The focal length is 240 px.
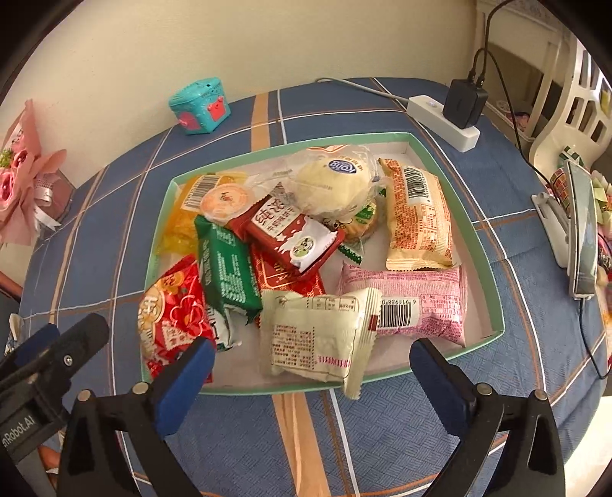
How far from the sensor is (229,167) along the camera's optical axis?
0.240m

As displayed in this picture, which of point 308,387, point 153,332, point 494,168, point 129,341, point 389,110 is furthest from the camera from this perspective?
point 389,110

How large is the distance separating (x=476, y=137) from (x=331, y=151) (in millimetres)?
259

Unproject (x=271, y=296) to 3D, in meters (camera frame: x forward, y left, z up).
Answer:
(0.176, 0.029, -0.020)

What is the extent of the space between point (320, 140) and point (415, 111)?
0.183 metres

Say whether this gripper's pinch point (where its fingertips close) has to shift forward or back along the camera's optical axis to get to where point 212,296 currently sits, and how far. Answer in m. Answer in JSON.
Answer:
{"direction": "forward", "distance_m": 0.020}

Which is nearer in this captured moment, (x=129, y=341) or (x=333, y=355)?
(x=333, y=355)

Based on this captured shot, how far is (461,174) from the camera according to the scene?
0.752 ft

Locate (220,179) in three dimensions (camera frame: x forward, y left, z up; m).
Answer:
(0.203, 0.086, 0.087)

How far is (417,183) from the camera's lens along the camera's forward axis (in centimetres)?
16.8

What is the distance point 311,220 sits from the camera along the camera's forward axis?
175 millimetres

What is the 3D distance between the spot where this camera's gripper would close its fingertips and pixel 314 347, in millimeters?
12

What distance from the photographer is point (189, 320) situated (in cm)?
13.2

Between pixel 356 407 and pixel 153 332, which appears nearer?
pixel 153 332

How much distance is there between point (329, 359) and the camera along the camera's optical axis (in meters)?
0.129

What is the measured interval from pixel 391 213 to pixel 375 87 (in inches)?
13.67

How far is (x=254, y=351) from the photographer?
0.575 ft

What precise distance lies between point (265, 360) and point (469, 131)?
1.208ft

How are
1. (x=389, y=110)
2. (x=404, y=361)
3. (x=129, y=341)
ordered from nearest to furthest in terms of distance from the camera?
1. (x=404, y=361)
2. (x=129, y=341)
3. (x=389, y=110)

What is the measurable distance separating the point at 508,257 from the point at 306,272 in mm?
209

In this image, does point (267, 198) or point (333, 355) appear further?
point (267, 198)

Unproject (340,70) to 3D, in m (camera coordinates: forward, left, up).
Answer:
(0.349, -0.062, 0.406)

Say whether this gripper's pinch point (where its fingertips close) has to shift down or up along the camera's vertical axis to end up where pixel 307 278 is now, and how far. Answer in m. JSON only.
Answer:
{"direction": "up", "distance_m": 0.029}

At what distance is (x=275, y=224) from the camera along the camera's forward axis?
7.00 inches

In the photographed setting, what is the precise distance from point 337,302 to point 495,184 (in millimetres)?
271

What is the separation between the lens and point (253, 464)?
5.32 inches

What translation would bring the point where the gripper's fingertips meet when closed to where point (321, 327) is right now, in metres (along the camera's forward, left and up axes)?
(0.006, -0.006, 0.002)
